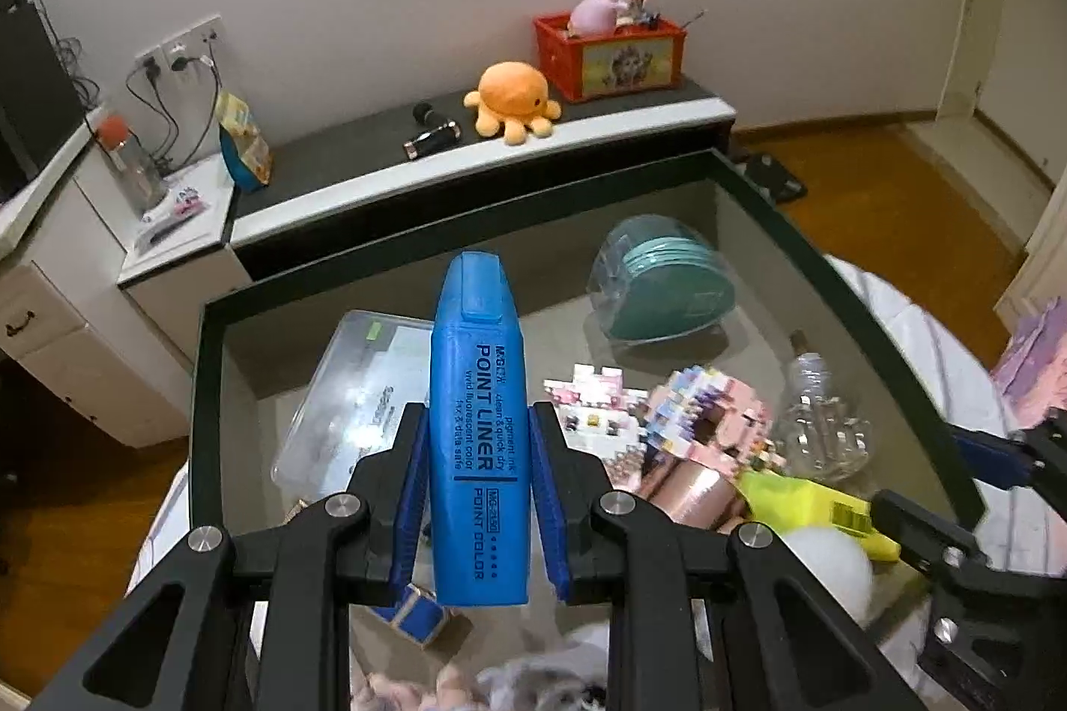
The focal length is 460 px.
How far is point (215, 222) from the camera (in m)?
0.834
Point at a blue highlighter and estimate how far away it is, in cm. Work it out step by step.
Location: (478, 374)
Endpoints: (430, 429), (527, 428)
Apparent span = √((527 − 430)² + (429 − 428)²) = 97 px
Actual span ≈ 2.4 cm
Distance from the camera = focal length × actual span ÷ apparent span = 460 × 2.4 ÷ 97 = 11.4 cm
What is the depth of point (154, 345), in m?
0.891
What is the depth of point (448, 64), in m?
1.056
